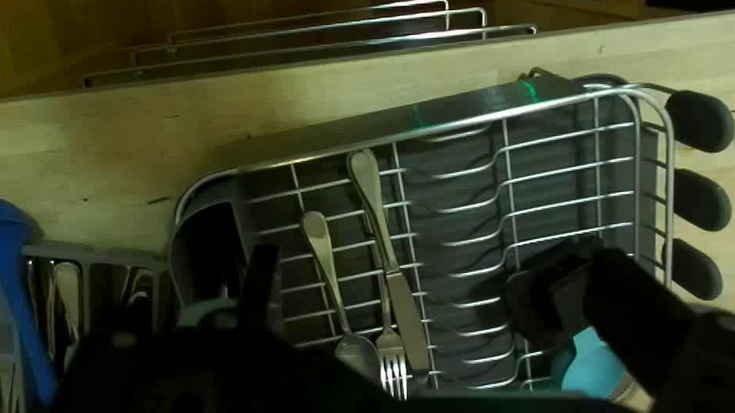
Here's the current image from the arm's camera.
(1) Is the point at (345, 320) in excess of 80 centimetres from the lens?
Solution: no
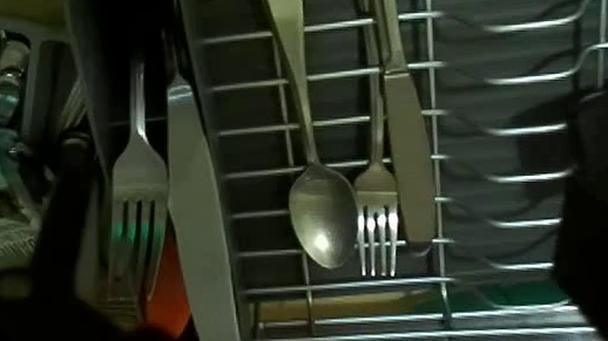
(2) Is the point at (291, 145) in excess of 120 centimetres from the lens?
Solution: no
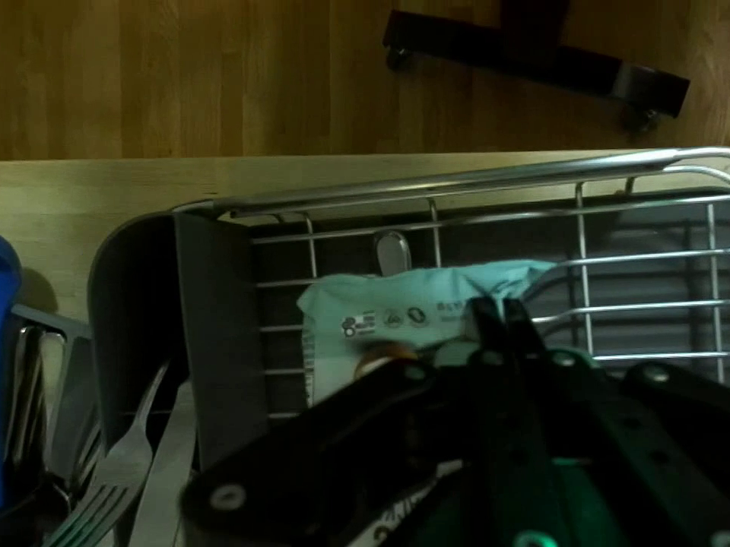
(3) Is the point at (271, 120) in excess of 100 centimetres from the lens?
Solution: yes
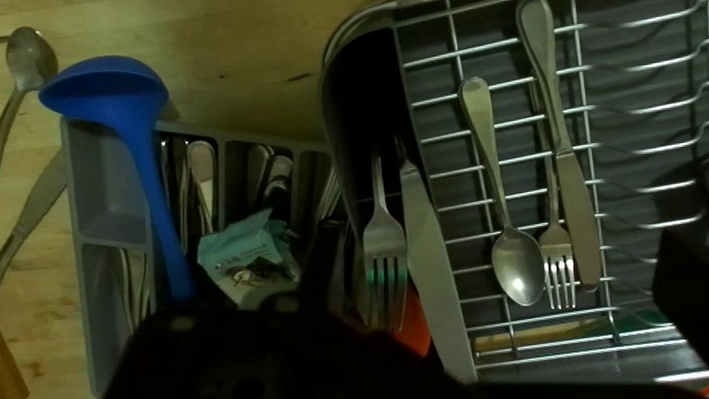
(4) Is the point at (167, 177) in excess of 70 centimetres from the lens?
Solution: no
